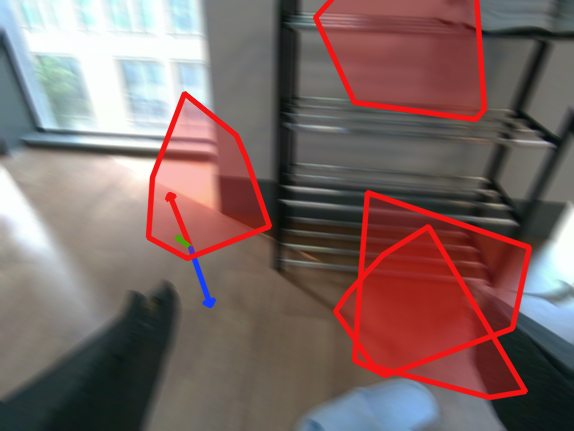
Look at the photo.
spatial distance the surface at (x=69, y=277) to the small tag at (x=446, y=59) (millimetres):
963
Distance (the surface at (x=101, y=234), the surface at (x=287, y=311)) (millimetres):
557
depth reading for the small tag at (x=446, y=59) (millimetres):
752
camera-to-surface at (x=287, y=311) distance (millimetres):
747
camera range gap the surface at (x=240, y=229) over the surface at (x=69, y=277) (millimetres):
170
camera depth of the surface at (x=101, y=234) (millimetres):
951
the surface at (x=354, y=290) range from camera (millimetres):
800
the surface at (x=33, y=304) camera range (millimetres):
749
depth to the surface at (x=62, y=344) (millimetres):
678
